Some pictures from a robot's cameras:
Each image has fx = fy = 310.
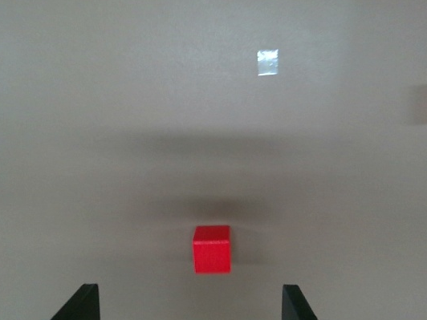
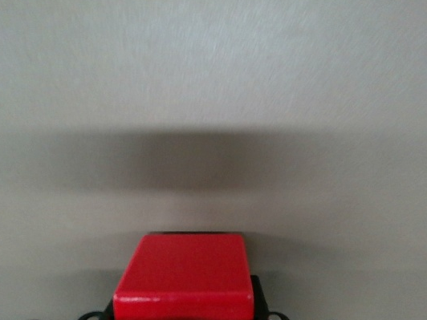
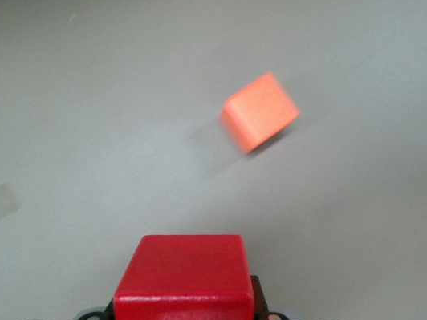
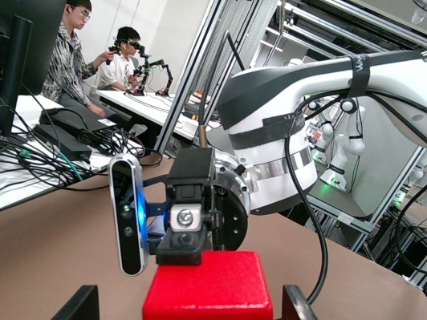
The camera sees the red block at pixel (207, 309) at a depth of 12.7 centimeters.
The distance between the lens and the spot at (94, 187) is 83.8 centimeters.
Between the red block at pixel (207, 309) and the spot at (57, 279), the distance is 47.2 centimeters.
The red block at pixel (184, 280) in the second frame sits 11.6 centimeters from the camera.
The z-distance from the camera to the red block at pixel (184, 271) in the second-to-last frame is 12.2 centimeters.
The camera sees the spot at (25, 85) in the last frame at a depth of 100.3 centimeters.
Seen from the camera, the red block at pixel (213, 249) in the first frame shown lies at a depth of 39.9 centimeters.
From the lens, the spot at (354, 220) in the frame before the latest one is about 32.3 centimeters away.
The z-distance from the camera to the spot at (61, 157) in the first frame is 42.9 centimeters.
